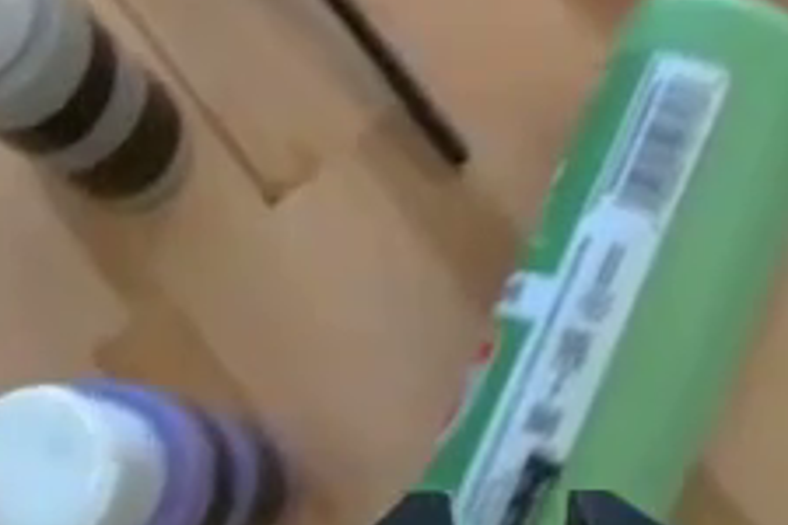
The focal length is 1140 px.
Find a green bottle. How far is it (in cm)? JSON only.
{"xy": [635, 292], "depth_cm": 21.8}
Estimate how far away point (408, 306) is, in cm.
27.3
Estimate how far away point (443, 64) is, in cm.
27.9
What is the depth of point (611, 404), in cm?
21.6
